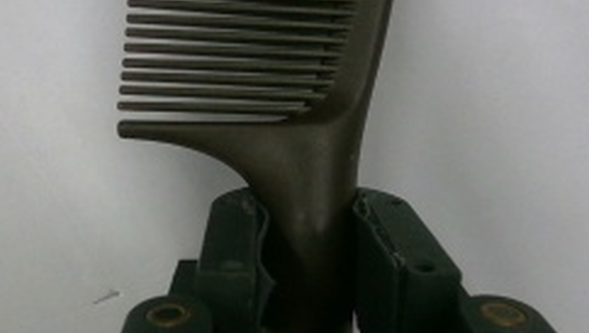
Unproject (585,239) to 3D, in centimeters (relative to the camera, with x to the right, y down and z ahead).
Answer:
(6.9, 1.8, 12.9)

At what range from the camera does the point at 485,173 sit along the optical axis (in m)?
0.126

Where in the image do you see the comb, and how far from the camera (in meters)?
[271, 20], 0.094 meters

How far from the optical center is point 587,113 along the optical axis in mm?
130

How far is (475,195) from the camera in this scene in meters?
0.125

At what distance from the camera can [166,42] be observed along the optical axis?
96mm

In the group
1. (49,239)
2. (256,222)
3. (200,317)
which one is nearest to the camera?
(200,317)

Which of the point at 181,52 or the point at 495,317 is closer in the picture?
the point at 495,317

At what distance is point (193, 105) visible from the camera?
0.308 feet

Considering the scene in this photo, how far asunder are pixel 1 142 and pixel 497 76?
0.370ft

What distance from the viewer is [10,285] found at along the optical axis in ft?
0.362

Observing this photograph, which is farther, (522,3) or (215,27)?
(522,3)

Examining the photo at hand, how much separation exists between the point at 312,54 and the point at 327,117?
0.012 meters

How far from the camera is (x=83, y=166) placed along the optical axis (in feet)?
0.373

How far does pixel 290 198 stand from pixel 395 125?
0.141 feet

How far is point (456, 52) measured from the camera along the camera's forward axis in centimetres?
12.6

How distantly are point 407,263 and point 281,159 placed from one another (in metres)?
0.030

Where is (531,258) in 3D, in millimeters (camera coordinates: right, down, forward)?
(56, 22, 127)
